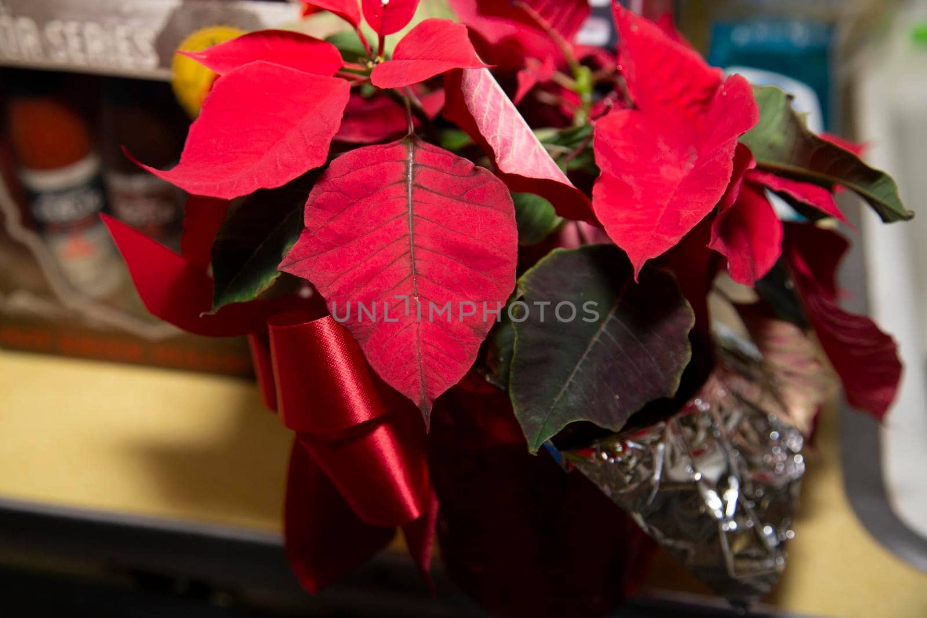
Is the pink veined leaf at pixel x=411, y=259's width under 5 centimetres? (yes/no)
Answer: No
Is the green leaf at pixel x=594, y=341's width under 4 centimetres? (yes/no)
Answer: No
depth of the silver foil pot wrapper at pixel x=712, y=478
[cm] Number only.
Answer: 45.8
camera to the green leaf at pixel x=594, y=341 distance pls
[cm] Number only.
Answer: 39.9
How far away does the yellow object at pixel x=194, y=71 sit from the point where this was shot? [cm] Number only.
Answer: 56.1
